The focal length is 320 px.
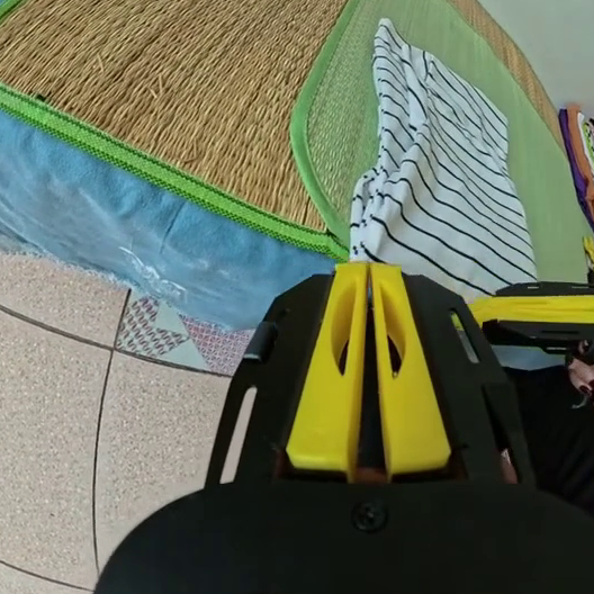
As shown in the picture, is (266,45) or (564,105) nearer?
(266,45)

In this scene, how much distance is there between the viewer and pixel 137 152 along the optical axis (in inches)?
10.21

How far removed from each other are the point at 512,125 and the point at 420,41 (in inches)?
17.30

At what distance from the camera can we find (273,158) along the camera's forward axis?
1.087ft

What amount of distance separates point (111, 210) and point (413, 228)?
34.5 centimetres

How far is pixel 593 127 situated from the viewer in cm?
102.7

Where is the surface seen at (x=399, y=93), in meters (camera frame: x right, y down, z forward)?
(0.150, -0.323, 0.416)

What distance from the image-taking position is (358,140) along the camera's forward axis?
15.47 inches

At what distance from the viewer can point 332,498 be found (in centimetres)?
5.2

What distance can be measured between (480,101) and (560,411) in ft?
2.76

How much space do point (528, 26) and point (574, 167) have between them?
0.77 meters

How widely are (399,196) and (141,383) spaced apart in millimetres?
970

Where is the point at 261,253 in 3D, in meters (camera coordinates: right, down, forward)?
(-0.038, -0.046, 0.337)

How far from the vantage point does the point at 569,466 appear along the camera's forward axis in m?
0.49

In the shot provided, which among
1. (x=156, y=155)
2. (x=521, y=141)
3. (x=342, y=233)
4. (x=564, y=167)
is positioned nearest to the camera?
(x=156, y=155)

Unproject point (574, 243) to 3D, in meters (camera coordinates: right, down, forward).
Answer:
(1.086, -0.204, 0.910)

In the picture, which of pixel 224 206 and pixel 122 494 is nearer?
pixel 224 206

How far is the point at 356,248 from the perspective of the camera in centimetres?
33.1

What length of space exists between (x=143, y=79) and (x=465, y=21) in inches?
44.80

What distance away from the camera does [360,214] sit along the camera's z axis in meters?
0.35

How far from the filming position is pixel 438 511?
0.05 m

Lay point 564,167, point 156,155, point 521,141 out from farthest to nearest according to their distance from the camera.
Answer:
point 564,167 → point 521,141 → point 156,155

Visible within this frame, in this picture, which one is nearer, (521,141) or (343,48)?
(343,48)
